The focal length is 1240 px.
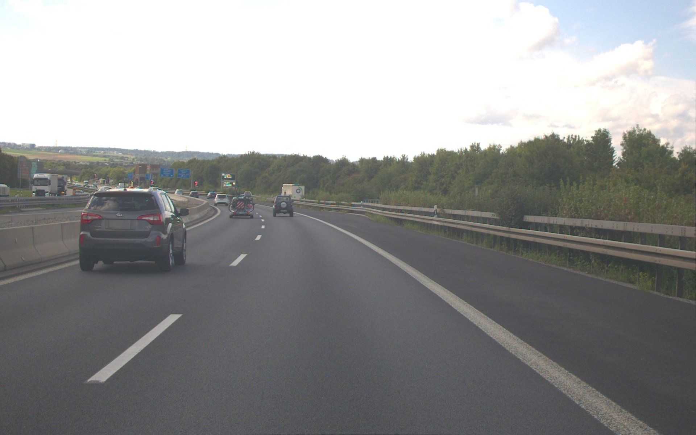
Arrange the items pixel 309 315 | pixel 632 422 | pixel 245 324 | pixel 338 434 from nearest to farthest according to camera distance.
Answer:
pixel 338 434 < pixel 632 422 < pixel 245 324 < pixel 309 315

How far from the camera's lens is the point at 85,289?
20544mm

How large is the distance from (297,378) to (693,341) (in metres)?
5.25

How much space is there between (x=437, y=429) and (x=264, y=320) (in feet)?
25.5

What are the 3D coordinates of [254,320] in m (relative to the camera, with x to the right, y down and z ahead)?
(-1.15, 1.34, 15.62)

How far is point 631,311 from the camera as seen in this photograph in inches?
687

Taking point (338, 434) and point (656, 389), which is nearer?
point (338, 434)

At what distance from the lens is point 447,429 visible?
8363mm

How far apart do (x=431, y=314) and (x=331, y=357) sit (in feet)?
15.2

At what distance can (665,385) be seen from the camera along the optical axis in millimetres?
10480

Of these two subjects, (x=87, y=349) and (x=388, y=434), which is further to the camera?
(x=87, y=349)

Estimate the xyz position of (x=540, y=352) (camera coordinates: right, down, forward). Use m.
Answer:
(1.99, 1.42, 12.69)

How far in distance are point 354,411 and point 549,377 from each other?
2498 mm

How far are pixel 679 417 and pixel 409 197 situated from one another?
224 feet

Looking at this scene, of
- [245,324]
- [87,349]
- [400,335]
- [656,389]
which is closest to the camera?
[656,389]

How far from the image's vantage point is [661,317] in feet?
54.7

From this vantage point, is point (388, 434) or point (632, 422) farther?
point (632, 422)

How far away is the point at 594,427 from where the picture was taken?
858 centimetres

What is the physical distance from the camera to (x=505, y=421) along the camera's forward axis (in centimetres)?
866

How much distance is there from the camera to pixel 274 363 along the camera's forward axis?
38.4ft

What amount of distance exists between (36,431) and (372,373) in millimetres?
3597

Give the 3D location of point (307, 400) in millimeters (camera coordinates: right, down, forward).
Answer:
(-289, 1424, 9515)

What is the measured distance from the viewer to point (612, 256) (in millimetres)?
28677
